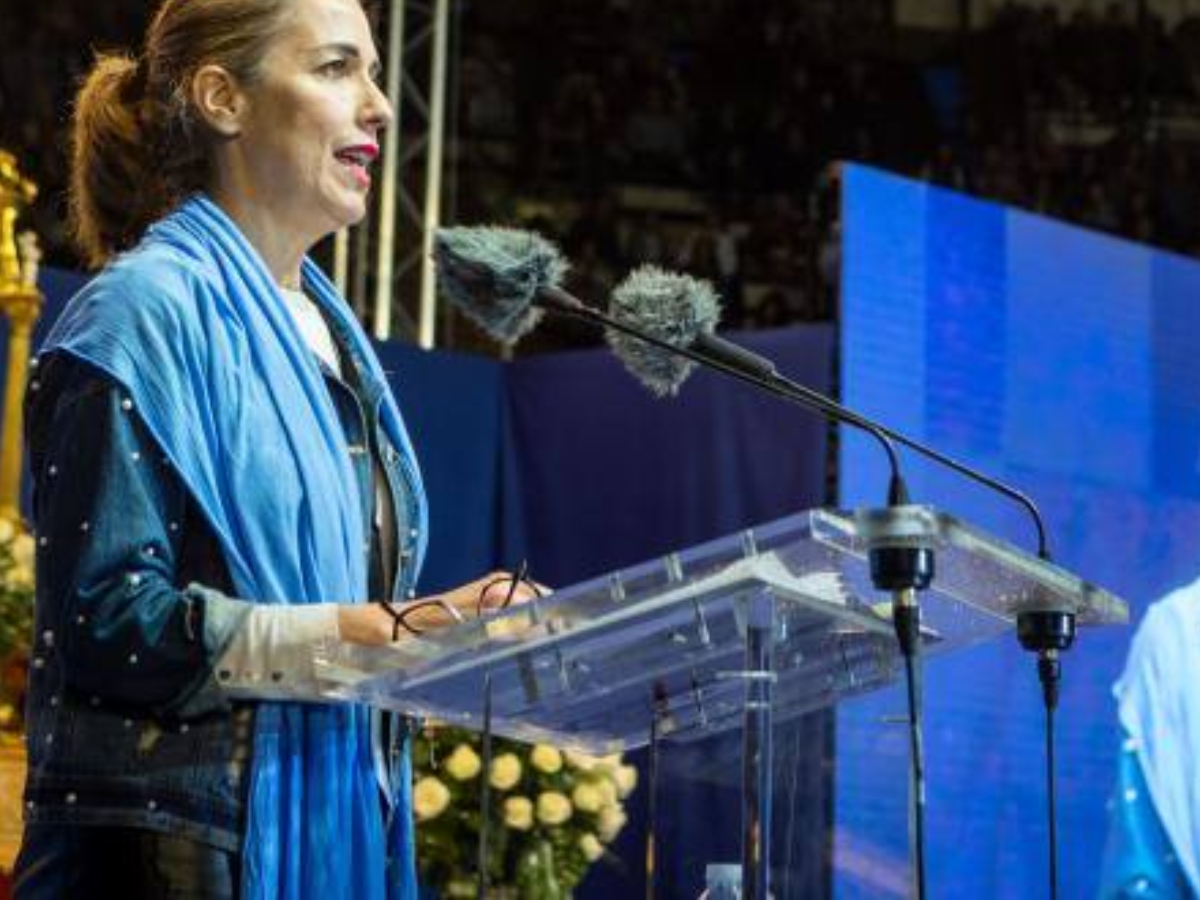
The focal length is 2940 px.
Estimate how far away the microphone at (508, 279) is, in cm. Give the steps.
Edges: (435, 267), (568, 267)
Actual size across the view ≈ 13.0 cm
Apparent size = 568 - 435 = 133 px
Depth = focal length * actual size / apparent size = 2940 * 13.0 / 133 = 287.4 cm
